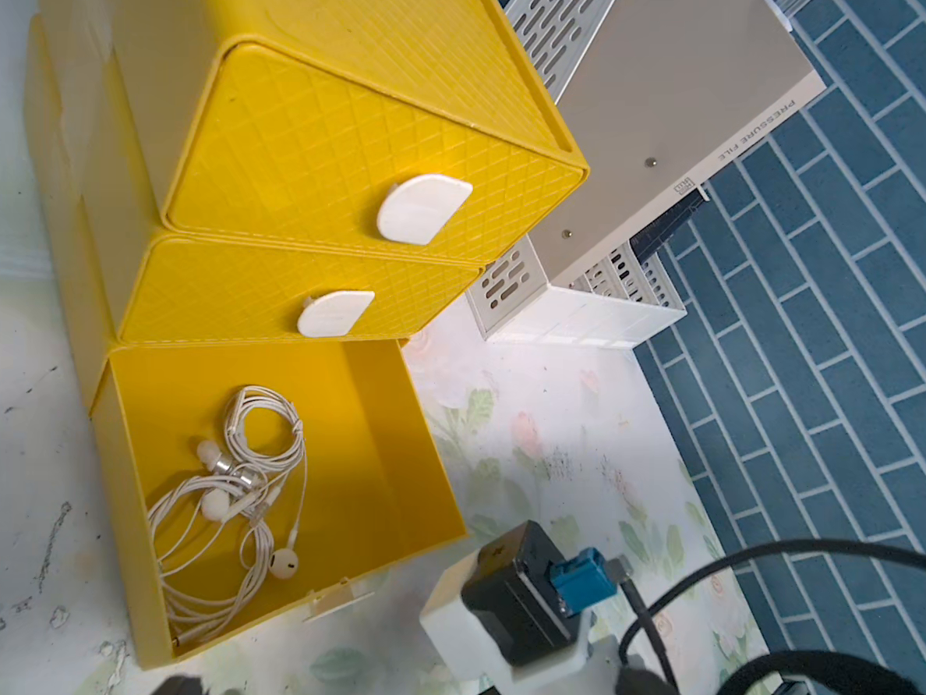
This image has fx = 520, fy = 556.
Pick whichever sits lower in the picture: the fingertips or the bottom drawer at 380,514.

In the picture, the fingertips appear lower than the bottom drawer at 380,514.

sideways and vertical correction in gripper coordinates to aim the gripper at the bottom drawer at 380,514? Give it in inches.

You'd move 0.8in left and 6.2in down.

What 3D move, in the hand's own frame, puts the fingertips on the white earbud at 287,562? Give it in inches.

It's 2.8in left, 5.3in down and 6.5in forward in the gripper's frame.

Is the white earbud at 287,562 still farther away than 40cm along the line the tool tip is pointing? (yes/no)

no

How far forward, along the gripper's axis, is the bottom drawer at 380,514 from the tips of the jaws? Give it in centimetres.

22.9cm in the pointing direction.

